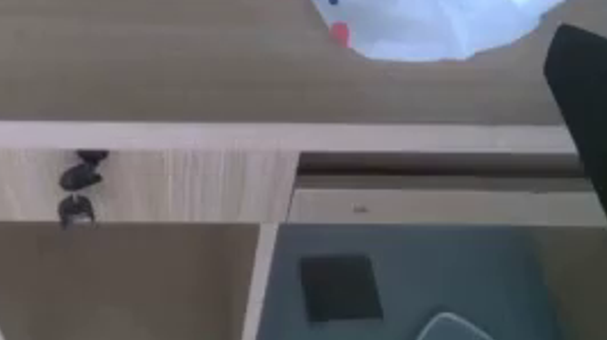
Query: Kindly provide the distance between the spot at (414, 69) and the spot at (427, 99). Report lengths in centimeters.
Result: About 2.7 cm
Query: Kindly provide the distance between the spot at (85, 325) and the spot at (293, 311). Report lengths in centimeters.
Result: About 32.8 cm
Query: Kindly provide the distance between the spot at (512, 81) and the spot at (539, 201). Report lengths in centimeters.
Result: About 12.2 cm
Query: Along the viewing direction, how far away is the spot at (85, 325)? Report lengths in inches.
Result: About 38.4 in
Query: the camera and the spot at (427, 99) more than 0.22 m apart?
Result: Yes
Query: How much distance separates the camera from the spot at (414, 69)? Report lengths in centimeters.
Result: About 52.5 cm
